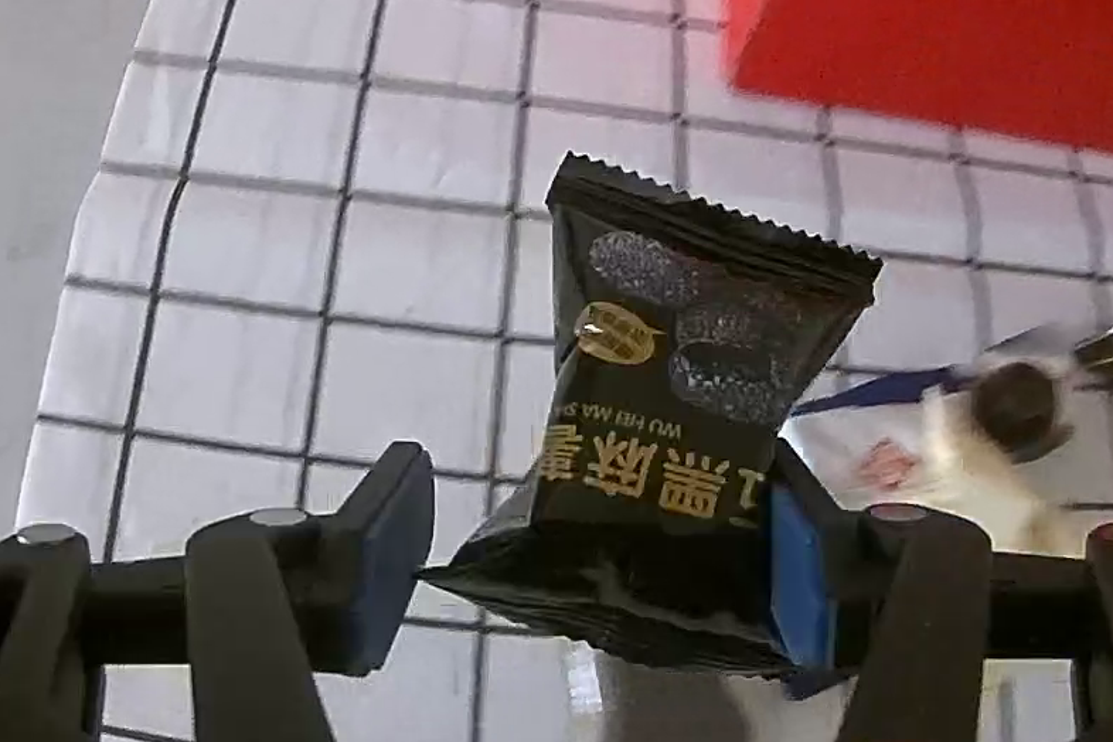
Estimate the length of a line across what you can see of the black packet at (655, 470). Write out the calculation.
Physical span ≈ 6.2 cm
Edge pixels: (598, 647), (739, 213)
Apparent span = √((739 - 598)² + (647 - 213)²) = 456 px
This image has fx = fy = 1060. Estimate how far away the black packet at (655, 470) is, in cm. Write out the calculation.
Depth = focal length · physical span / apparent span = 1060 · 6.2 / 456 = 14.4 cm
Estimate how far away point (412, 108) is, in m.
0.301
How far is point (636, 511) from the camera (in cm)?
13.1
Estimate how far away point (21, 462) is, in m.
0.236
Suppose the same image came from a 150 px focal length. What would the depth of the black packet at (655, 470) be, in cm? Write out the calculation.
Depth = focal length · physical span / apparent span = 150 · 6.2 / 456 = 2.0 cm
